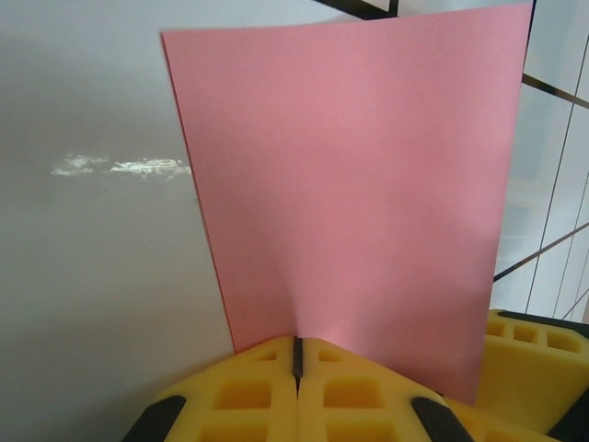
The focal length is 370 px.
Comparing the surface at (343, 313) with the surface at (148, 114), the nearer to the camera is the surface at (148, 114).
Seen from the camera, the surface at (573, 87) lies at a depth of 21.7 centimetres.
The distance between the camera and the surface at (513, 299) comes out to 23.0 centimetres.
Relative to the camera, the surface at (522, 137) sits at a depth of 17.6 centimetres.
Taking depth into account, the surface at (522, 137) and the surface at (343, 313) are 14.0 centimetres apart.
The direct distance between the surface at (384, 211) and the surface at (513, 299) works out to 18.1 centimetres.
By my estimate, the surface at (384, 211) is 10.0 centimetres from the camera.
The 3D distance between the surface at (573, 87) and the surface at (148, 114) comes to 25.7 centimetres.
